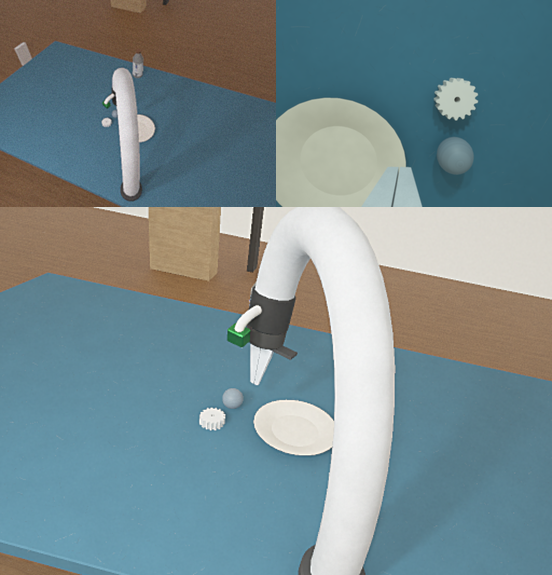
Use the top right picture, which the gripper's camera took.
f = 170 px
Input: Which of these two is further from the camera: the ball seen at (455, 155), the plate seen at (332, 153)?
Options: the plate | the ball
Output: the plate
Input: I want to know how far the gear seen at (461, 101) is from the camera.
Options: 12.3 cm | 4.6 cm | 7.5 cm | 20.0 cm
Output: 20.0 cm
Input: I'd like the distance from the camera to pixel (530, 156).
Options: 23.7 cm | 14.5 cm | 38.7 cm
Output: 23.7 cm
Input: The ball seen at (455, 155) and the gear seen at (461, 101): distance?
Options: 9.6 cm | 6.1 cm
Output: 6.1 cm
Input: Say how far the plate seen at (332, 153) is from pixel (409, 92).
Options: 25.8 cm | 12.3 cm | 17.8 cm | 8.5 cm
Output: 12.3 cm
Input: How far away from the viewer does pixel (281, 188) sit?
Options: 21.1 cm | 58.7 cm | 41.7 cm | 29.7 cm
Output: 21.1 cm
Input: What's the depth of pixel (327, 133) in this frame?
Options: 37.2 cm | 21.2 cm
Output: 21.2 cm
